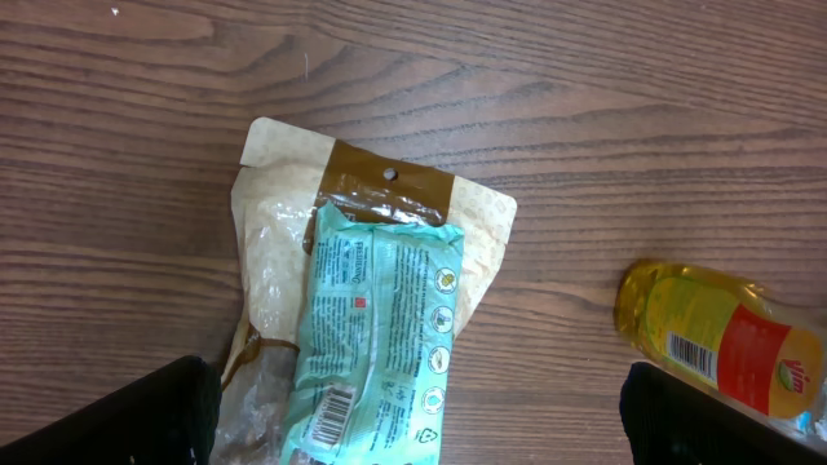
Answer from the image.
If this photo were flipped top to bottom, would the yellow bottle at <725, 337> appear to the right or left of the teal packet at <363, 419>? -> right
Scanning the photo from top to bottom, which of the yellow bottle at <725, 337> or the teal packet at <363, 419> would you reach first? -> the yellow bottle
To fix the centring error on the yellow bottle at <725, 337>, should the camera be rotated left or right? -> right
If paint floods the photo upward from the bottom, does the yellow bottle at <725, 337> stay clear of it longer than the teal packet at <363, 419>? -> yes
